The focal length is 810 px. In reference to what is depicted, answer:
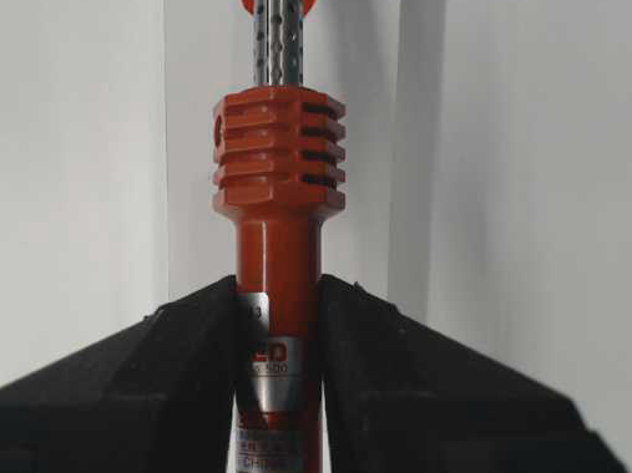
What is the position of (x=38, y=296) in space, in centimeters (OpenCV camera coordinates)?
(-7.6, 1.7, 22.0)

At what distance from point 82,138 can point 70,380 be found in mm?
135

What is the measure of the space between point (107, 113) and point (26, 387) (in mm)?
137

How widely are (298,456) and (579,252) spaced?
4.43 inches

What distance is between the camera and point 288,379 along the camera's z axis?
0.144 metres

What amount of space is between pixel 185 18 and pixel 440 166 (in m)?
0.075

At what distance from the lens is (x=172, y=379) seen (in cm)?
8.9

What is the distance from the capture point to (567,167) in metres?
0.216

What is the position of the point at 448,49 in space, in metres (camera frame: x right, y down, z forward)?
(0.034, -0.048, 0.210)

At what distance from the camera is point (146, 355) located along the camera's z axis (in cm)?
9.8

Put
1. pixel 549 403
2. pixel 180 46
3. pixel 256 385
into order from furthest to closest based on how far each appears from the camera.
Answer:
pixel 180 46, pixel 256 385, pixel 549 403

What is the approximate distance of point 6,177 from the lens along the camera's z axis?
0.701 ft

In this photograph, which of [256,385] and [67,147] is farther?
[67,147]

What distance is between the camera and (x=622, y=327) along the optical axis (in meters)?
0.224

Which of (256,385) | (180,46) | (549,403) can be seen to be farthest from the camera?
(180,46)

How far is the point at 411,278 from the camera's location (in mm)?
220

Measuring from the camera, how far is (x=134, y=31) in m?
0.208

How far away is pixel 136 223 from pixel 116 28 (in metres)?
0.051

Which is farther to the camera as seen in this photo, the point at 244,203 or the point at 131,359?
the point at 244,203

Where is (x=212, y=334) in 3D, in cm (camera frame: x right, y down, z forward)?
(-1.5, 1.4, 11.5)

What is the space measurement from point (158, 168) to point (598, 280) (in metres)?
0.122

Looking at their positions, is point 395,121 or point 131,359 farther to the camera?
point 395,121

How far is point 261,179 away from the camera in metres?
0.144
